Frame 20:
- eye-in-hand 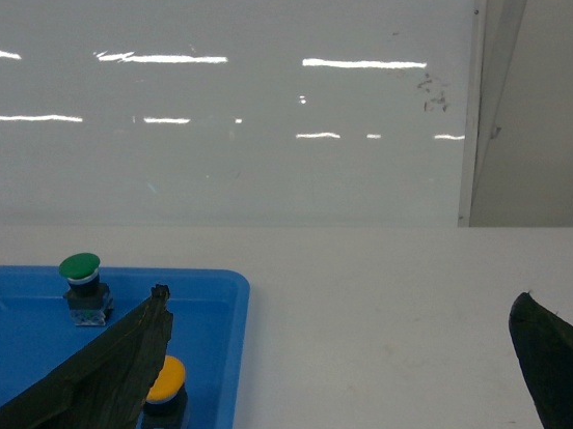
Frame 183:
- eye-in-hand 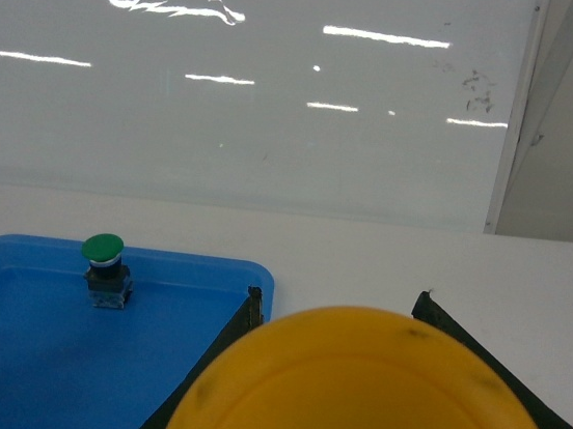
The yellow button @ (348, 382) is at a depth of 68mm.
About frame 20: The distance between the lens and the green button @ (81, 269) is 420mm.
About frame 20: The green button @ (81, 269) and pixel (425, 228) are 482mm apart.
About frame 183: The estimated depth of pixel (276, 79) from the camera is 588mm.
